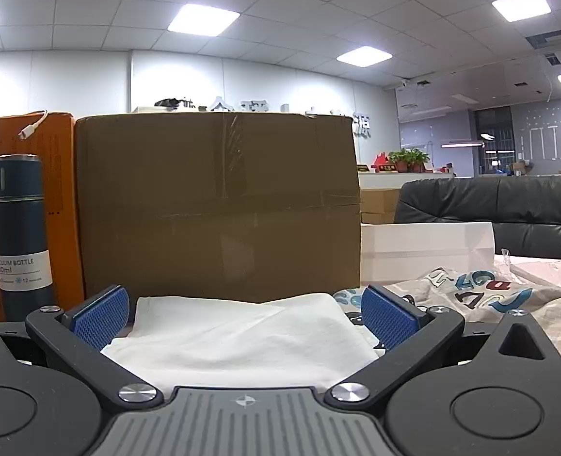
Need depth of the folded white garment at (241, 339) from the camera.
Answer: About 30.5 centimetres from the camera.
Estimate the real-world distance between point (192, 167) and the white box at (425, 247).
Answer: About 41.7 centimetres apart.
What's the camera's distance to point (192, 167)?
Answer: Approximately 45.8 centimetres.
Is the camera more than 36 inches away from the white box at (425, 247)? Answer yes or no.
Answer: No.
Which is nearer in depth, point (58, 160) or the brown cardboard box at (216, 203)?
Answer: Point (58, 160), by the look of it.
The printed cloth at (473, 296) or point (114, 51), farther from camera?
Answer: Point (114, 51) is farther.
